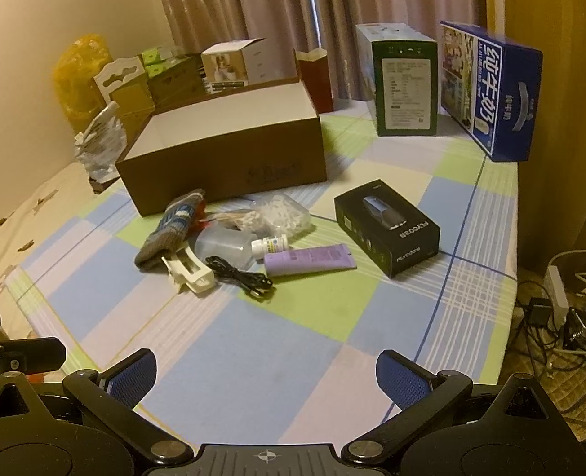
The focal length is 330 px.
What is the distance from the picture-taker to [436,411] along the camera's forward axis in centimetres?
6.8

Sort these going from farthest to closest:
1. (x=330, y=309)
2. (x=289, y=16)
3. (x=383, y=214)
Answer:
(x=289, y=16), (x=383, y=214), (x=330, y=309)

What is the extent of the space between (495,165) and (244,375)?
562 mm

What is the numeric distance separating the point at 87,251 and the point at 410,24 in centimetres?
149.6

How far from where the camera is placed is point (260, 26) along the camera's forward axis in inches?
62.39

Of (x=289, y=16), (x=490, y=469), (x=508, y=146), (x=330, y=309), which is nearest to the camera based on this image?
(x=490, y=469)

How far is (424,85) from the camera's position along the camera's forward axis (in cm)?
56.9

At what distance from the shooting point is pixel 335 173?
1.913 feet

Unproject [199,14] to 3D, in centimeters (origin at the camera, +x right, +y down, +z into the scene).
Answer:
(-54.5, -143.0, 172.5)

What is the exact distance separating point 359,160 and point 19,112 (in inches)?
71.30

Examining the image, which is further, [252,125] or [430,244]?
[252,125]

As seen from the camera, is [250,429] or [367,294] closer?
[250,429]

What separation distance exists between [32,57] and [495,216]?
2.103 meters

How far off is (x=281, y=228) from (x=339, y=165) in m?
0.204

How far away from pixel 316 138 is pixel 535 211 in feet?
1.991

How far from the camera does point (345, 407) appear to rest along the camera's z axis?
28.5cm

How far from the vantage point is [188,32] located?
185.9 cm

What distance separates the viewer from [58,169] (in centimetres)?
161.8

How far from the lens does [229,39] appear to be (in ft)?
5.522

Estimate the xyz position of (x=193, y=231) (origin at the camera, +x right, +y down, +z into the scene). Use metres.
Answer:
(-0.145, -0.010, 0.480)

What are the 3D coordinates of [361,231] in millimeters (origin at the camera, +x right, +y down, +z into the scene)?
(86, -9, 416)

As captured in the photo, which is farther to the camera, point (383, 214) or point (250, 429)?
point (383, 214)

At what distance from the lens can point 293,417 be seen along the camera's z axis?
0.284 metres
